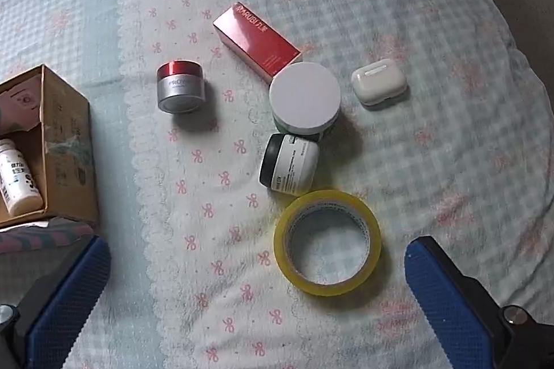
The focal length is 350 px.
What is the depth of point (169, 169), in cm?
38.0
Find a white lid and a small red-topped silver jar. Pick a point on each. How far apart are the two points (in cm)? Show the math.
White lid: pixel (303, 90), depth ≈ 32.6 cm
Small red-topped silver jar: pixel (180, 80), depth ≈ 35.8 cm
Difference in the image plane ≈ 12.5 cm
Depth difference = 35.8 − 32.6 = 3.2 cm
Total distance = √(difference in the image plane² + depth difference²) = √(12.5² + 3.2²) = 12.9 cm
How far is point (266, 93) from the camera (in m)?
0.387
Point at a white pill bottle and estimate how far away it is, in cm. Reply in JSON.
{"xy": [21, 196], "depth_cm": 34.7}
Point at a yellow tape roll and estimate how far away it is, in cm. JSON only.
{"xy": [316, 201], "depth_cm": 31.1}
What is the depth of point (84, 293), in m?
0.093
